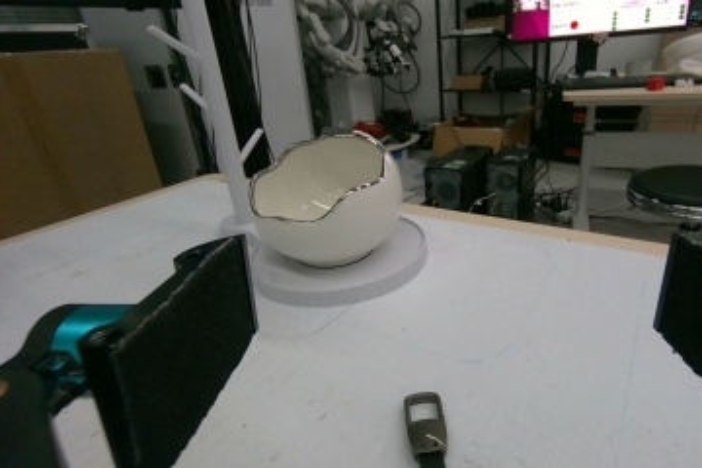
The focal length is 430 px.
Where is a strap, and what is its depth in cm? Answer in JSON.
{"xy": [426, 433], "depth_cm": 21.5}
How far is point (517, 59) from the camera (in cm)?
319.8
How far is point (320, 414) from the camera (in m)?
0.24
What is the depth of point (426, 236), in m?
0.45
